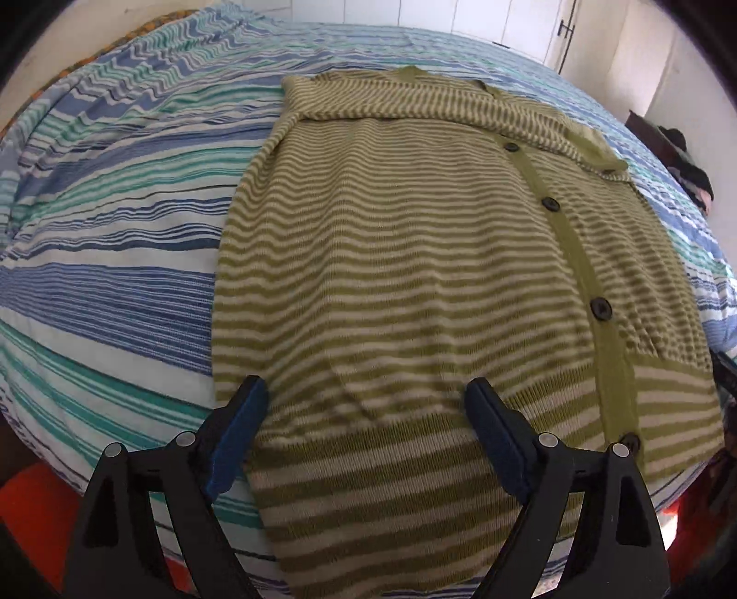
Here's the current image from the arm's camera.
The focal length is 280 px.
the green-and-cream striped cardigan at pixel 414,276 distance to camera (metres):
0.12
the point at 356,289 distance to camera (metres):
0.12
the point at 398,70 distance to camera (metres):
0.33
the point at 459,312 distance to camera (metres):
0.11
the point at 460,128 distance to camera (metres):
0.22
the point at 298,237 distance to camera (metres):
0.13
